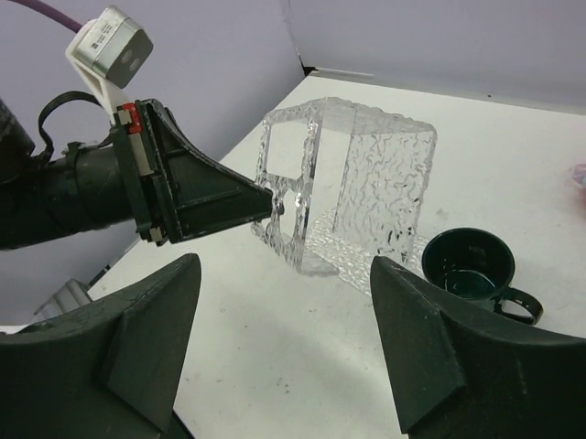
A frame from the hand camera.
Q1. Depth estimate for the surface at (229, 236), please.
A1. 25.4 in

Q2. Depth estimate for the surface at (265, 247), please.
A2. 23.6 in

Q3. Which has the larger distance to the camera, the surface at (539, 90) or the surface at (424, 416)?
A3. the surface at (539, 90)

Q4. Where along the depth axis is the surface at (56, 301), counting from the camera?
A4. 27.4 in

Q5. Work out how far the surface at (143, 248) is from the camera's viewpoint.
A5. 28.1 in

